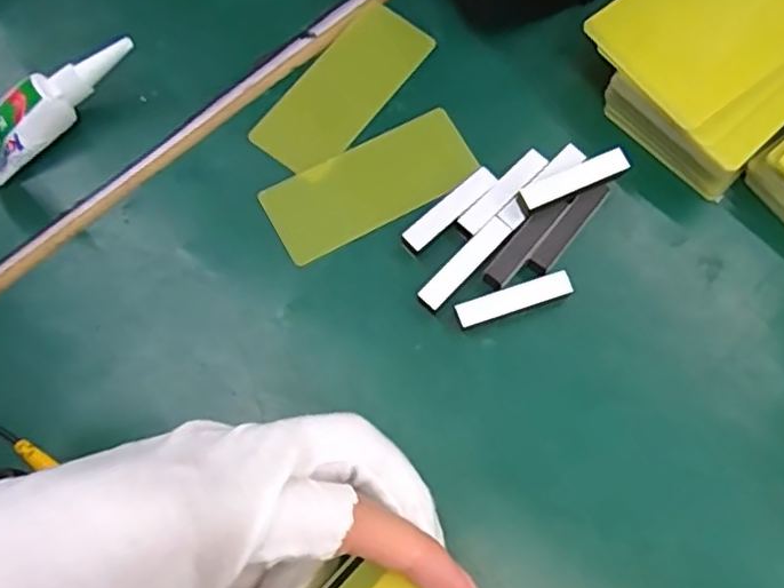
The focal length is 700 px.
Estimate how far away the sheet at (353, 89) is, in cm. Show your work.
Endpoints: (409, 21), (278, 162)
Actual size ~ 9.3 cm
Size in pixels = sqrt((409 - 278)**2 + (162 - 21)**2) = 192 px
Depth = focal length * actual size / size in pixels = 700 * 9.3 / 192 = 33.9 cm
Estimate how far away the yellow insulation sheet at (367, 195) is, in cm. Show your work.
Endpoints: (276, 232), (463, 138)
Actual size ~ 9.7 cm
Size in pixels = sqrt((463 - 276)**2 + (232 - 138)**2) = 209 px
Depth = focal length * actual size / size in pixels = 700 * 9.7 / 209 = 32.5 cm
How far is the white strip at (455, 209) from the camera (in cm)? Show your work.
Endpoints: (406, 246), (491, 172)
Actual size ~ 5.0 cm
Size in pixels = sqrt((491 - 406)**2 + (246 - 172)**2) = 113 px
Depth = focal length * actual size / size in pixels = 700 * 5.0 / 113 = 31.0 cm
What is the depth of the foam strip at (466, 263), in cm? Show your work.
Endpoints: (504, 222), (424, 304)
Actual size ~ 5.0 cm
Size in pixels = sqrt((504 - 424)**2 + (304 - 222)**2) = 115 px
Depth = focal length * actual size / size in pixels = 700 * 5.0 / 115 = 30.4 cm
